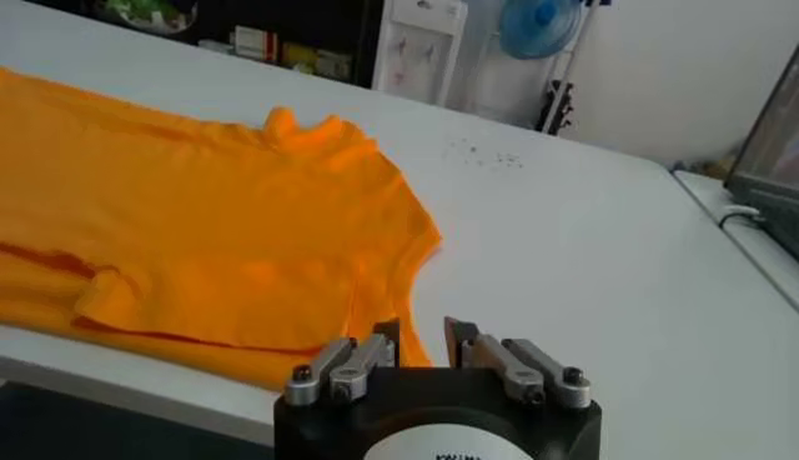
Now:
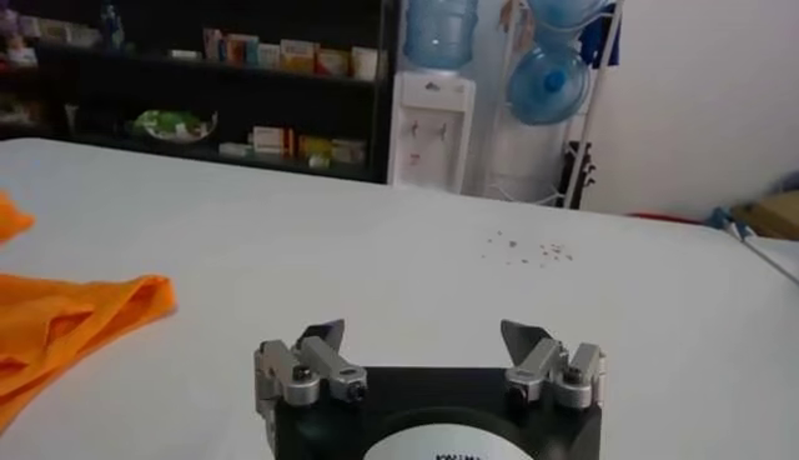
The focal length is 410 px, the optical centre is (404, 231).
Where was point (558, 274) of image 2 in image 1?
[507, 176]
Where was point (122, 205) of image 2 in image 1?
[115, 74]
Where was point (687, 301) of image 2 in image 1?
[607, 208]
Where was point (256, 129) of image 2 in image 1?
[238, 28]
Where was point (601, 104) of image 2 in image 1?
[589, 45]
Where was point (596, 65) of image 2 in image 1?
[588, 3]
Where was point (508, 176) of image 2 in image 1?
[489, 109]
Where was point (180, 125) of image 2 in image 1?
[156, 13]
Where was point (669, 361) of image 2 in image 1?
[578, 243]
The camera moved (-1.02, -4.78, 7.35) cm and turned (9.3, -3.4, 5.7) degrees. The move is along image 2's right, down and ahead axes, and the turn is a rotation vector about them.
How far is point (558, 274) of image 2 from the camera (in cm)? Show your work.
Same point in image 1: (507, 176)
Lens distortion: small
With the camera's turn undone = (507, 176) rotated by (-9.3, 3.4, -5.7) degrees = (529, 231)
Shift in y = 231 - 274 = -43 px
Pixels from centre = 231 - 231 = 0 px
Depth = (focal length × move down - pixels from centre × move ahead) / shift = (410 × (-4.78) - 0 × 7.35) / (-43) = (-1959.8 - 0) / (-43) = -1959.8 / (-43) = 45.6 cm
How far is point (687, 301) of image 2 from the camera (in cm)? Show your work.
Same point in image 1: (607, 208)
Lens distortion: small
With the camera's turn undone = (607, 208) rotated by (-9.3, 3.4, -5.7) degrees = (638, 253)
Shift in x = 638 - 687 = -49 px
Pixels from centre = 638 - 404 = 234 px
Depth = (focal length × move right - pixels from centre × move ahead) / shift = (410 × (-1.02) - 234 × 7.35) / (-49) = (-418.2 - 1719.9) / (-49) = -2138.1 / (-49) = 43.6 cm
